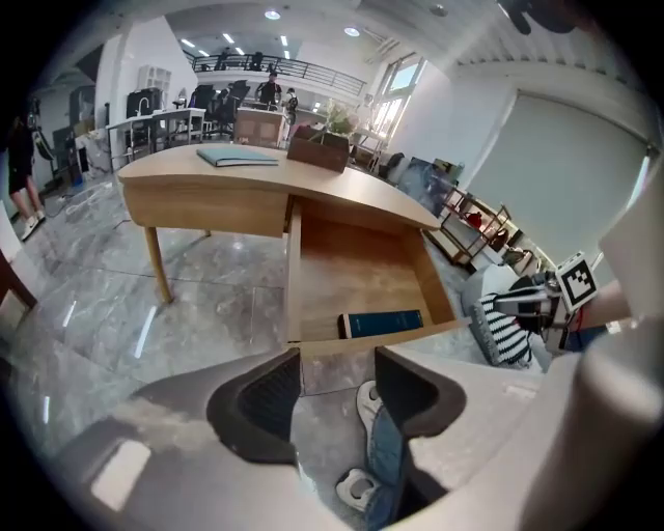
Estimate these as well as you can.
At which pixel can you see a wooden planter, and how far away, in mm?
320,151, 420 mm
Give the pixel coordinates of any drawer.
357,275
